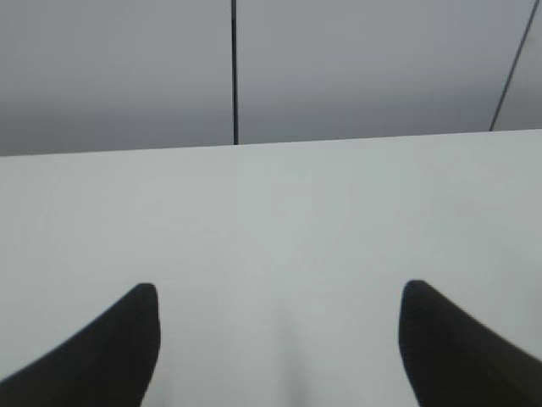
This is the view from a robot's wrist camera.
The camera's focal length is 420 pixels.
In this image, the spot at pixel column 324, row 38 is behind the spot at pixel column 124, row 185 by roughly 11.6 cm.
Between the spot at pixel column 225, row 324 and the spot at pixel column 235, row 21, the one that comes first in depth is the spot at pixel column 225, row 324.
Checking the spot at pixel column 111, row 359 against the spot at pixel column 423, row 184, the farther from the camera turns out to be the spot at pixel column 423, row 184.
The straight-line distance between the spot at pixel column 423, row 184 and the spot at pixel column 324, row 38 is 22.0 cm.
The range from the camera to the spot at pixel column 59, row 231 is 33.3 cm.
